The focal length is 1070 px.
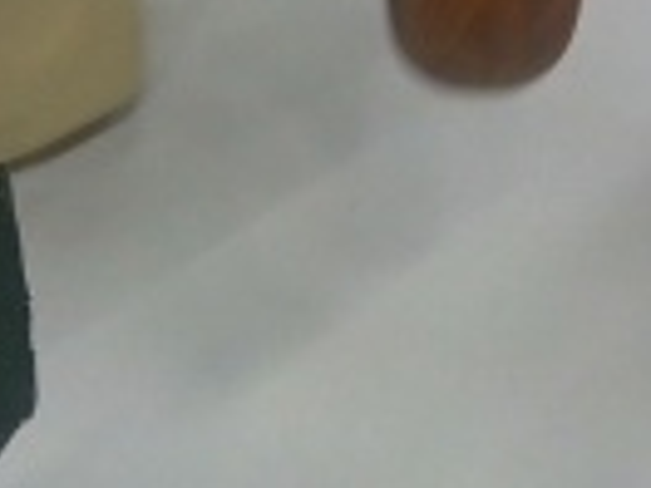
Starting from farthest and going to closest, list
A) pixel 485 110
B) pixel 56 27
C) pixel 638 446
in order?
pixel 485 110, pixel 56 27, pixel 638 446

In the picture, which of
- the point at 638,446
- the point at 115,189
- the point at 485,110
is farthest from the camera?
the point at 485,110

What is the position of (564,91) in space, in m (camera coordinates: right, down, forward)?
(0.069, -0.044, 0.302)

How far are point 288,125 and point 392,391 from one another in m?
0.09

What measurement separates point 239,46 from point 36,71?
7.7 centimetres

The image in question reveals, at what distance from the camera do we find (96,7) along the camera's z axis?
24.2cm

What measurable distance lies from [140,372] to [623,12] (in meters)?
0.20

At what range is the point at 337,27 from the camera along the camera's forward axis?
1.039ft

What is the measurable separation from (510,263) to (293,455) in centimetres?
7.4

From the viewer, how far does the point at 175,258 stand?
244 millimetres

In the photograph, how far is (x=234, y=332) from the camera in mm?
230

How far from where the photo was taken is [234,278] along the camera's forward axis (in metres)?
0.24

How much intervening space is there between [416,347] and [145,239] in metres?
0.07

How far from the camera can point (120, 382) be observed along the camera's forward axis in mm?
219

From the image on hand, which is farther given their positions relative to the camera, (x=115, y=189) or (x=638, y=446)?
(x=115, y=189)

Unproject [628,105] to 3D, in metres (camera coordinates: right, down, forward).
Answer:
(0.088, -0.040, 0.300)

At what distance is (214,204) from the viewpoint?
0.844ft

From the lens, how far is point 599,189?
0.27m

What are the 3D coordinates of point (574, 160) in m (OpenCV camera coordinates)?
(0.067, -0.022, 0.280)

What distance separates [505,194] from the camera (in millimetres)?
268

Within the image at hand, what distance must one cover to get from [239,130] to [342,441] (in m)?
0.10

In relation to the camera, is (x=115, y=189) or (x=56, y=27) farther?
(x=115, y=189)
